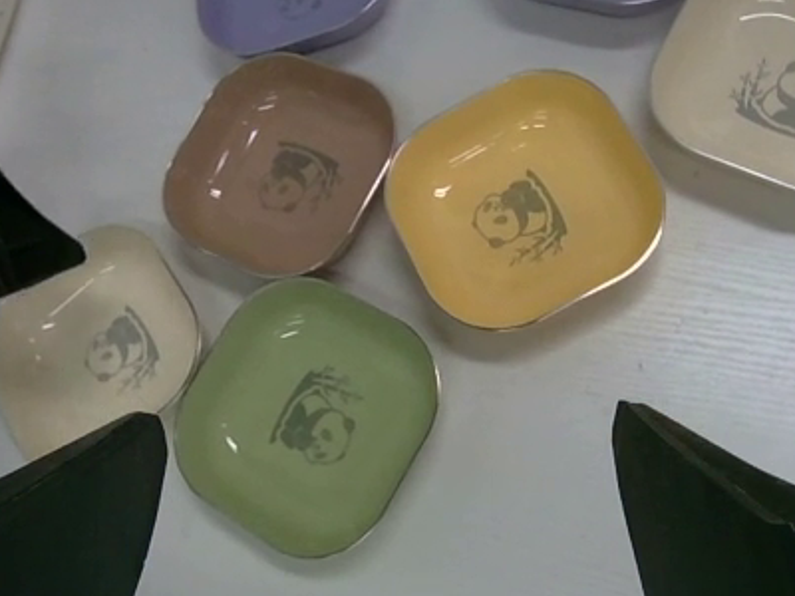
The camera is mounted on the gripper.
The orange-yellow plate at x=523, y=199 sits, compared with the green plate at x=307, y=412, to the right in the photo.
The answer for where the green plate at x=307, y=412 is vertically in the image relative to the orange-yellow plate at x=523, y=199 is down.
